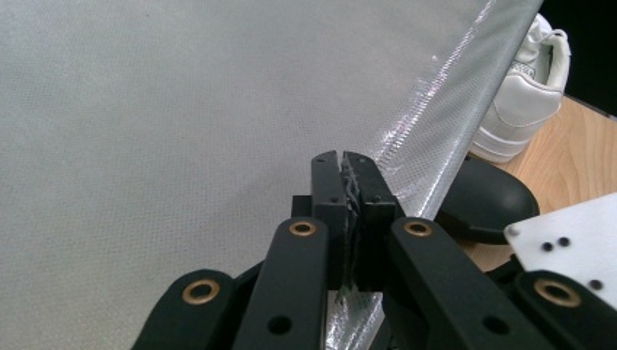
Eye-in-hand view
- Tell me the distance from the camera to the surface at (517, 266).
- Roughly 7.9 inches.
- Distance from the surface at (517, 266) to the surface at (597, 142)?
- Roughly 13.2 inches.
- Calculate the distance from the surface at (226, 76) to the surface at (492, 323).
- Roughly 5.4 inches.
- Please give distance of the surface at (432, 63) from the surface at (310, 67).
- Roughly 2.4 inches.
- Compare the surface at (597, 142) with the surface at (310, 67): which one is closer to the camera?
- The surface at (310, 67).
- hey which is further back, the surface at (432, 63) or the surface at (492, 323)
- The surface at (432, 63).
